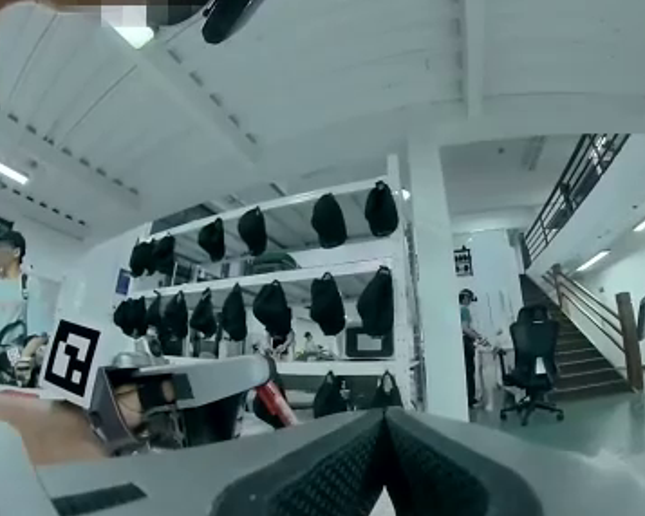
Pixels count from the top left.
<question>Is pixel (306, 74) nearer than 300 centimetres to the camera or not?</question>
<answer>yes</answer>
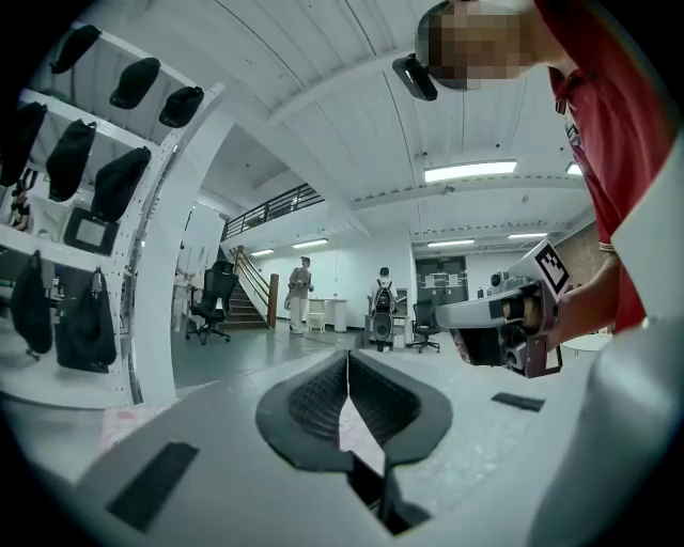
<question>Is pixel (228, 279) nearer than 300 centimetres to the camera or not?</question>
<answer>yes</answer>
